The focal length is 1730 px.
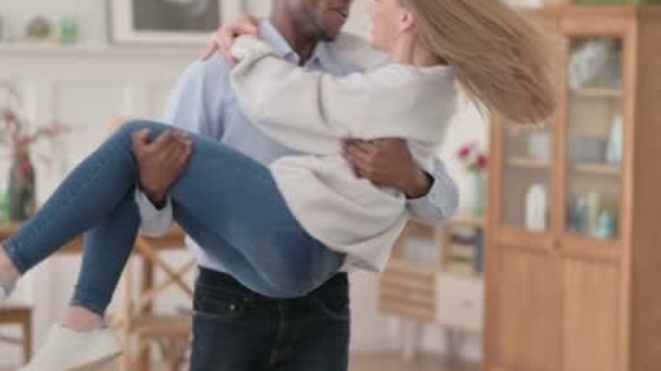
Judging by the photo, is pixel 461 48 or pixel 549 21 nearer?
pixel 461 48

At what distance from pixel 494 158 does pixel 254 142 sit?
3.85 metres

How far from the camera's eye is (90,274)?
290 cm

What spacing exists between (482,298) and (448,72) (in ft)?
15.5

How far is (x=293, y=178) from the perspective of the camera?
2.89 meters

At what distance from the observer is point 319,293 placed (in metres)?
3.17

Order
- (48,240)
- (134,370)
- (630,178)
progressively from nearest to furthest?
(48,240)
(630,178)
(134,370)

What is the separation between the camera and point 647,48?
20.3 ft

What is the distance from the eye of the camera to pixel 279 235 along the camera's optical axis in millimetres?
2854

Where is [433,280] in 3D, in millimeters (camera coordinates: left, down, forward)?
(-472, 435, 7925)

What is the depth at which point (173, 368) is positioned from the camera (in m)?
6.54

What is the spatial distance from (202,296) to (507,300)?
12.2 ft

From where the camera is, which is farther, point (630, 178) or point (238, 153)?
point (630, 178)

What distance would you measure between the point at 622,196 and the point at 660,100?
368 millimetres

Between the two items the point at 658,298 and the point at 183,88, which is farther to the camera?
the point at 658,298

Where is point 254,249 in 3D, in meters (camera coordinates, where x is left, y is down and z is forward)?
(0.13, 0.11, 2.87)

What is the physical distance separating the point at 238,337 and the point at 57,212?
0.50m

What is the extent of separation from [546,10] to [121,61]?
7.65 ft

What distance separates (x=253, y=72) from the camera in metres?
2.96

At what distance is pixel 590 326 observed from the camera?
21.0 feet

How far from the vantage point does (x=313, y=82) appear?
294cm

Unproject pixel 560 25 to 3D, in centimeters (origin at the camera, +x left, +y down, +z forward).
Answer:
(-86, -60, 648)

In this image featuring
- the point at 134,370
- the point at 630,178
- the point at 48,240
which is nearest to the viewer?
the point at 48,240
